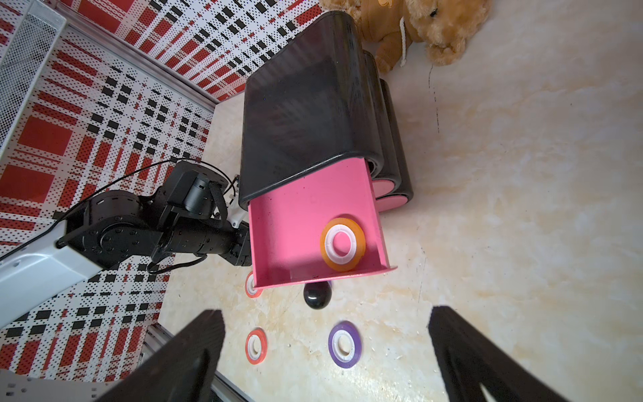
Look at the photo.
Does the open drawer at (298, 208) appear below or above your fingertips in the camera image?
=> Above
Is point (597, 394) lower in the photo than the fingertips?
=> Yes
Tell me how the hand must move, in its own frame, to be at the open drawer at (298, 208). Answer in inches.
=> Left 1.4 inches; down 2.3 inches; forward 7.9 inches
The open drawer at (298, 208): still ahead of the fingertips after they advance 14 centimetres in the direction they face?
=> Yes
